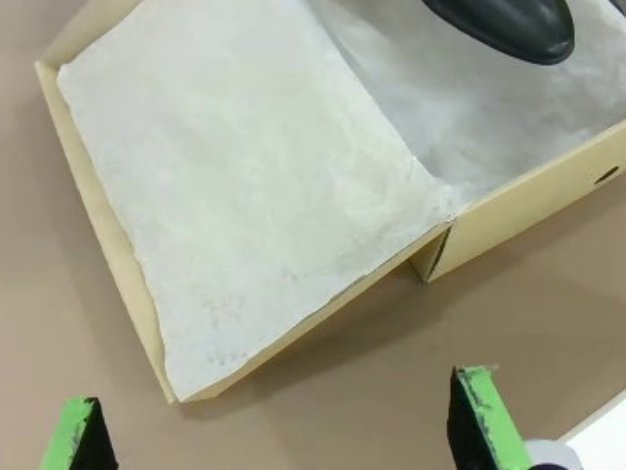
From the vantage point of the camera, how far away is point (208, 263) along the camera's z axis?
1.507ft

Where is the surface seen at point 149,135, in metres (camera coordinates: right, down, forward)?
(-0.131, -0.080, 0.500)

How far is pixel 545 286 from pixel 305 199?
203 mm

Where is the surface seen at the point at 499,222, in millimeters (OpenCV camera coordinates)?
(129, -8, 432)

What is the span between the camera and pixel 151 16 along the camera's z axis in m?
0.51

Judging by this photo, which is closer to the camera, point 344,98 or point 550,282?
point 344,98

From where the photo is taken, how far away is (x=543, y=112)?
533 mm

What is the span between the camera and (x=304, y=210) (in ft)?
1.38

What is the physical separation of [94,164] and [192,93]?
0.10 m

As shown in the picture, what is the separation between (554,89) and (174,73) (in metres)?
0.31

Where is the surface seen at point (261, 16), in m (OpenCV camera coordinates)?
(-0.037, -0.160, 0.452)

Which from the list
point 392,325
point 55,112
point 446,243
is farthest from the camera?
point 55,112

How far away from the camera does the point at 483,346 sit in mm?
457

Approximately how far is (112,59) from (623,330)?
18.97 inches

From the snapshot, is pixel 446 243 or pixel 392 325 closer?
pixel 446 243

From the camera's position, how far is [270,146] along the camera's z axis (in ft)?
1.44

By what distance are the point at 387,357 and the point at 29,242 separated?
0.997ft

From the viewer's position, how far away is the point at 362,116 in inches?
15.92

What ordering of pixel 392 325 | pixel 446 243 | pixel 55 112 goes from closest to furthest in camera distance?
1. pixel 446 243
2. pixel 392 325
3. pixel 55 112

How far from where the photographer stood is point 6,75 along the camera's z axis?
1.877ft

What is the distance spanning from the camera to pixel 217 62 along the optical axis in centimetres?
47.0

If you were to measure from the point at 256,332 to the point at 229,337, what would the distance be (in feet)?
0.08
